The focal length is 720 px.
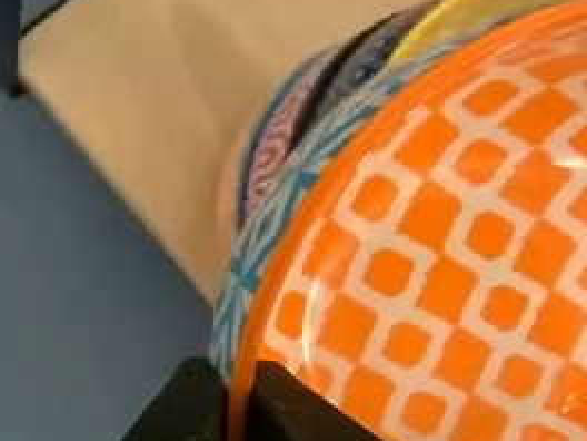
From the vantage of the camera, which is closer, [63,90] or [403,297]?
[403,297]

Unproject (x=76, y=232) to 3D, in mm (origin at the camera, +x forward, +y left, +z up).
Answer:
(294, 91, -5)

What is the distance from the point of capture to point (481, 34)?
106 mm

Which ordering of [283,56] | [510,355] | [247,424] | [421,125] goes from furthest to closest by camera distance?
[283,56], [510,355], [421,125], [247,424]

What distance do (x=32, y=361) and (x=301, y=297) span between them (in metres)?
0.185

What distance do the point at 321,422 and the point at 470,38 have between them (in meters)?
0.057

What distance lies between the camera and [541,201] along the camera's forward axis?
0.511ft

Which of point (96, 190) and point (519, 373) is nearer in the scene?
point (519, 373)

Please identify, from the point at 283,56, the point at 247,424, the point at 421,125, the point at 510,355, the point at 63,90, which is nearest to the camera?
the point at 247,424

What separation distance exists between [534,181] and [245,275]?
0.076m

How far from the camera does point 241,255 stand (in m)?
0.109

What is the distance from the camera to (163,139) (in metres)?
0.267

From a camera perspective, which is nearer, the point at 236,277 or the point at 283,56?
the point at 236,277

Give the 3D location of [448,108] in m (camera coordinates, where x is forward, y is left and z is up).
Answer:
(0.139, -0.027, 0.020)

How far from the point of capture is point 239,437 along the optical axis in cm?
9.0

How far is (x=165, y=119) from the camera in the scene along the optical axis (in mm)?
268

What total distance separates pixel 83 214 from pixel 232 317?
212 millimetres

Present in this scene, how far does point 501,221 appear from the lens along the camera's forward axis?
156 millimetres

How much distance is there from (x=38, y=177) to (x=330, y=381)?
189 mm

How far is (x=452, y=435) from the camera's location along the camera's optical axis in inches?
6.28

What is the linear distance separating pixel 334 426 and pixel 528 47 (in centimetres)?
7.9

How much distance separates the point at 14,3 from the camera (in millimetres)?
194

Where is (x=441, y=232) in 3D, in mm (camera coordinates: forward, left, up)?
(153, -29, -3)
